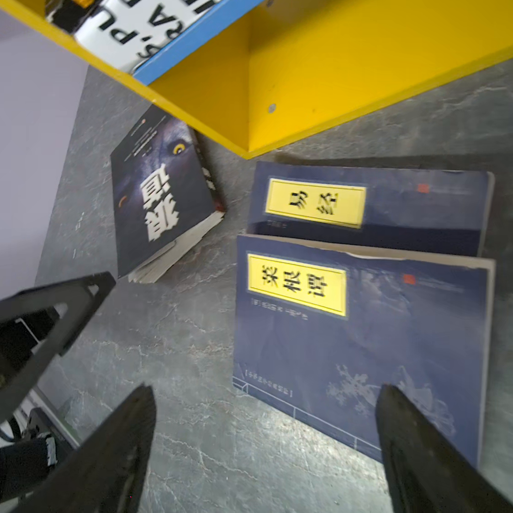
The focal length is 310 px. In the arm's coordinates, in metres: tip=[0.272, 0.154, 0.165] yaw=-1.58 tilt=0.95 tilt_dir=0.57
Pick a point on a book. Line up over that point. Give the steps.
Book: at (352, 317)
Where the gripper would land: (384, 363)
Offset right in the image ≈ -0.017 m
Offset up in the image ≈ 0.027 m
Image right, in the arm's axes = (cos(yaw), sin(yaw)) = (cos(-1.58), sin(-1.58)) = (-0.009, -1.000)
Image up, in the arm's axes = (-sin(yaw), cos(yaw)) = (1.000, -0.009)
Move = offset right * image right + offset up * image up = -0.017 * (-0.009, -1.000) + 0.027 * (1.000, -0.009) = (0.027, 0.017) m
New position = tip + move = (0.272, 0.154) + (0.027, 0.017) = (0.299, 0.171) m
Distance to move = sqrt(0.027^2 + 0.017^2) = 0.032 m
Lined up before moving (within 0.02 m)? 0.032 >= 0.02, so no
